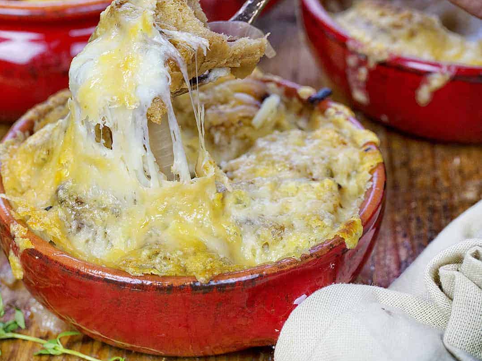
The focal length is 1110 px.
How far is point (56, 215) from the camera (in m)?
0.377
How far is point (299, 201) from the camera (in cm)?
38.2
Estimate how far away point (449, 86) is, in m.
0.467
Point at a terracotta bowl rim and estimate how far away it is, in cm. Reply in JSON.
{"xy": [179, 282], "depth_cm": 35.5}
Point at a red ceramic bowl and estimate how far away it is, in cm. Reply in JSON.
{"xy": [182, 296], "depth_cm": 35.7}
